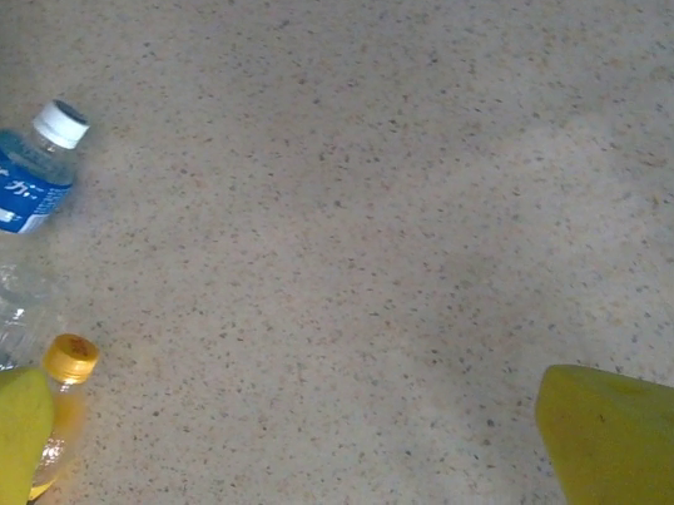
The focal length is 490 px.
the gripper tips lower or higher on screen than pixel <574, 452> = Higher.
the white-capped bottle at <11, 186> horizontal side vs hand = Left.
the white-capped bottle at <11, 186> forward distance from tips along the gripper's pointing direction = 22.2 cm.
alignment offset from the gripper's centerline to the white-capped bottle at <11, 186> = Left by 18.0 cm, then down by 5.4 cm.
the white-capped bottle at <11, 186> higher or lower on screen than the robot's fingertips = Higher.
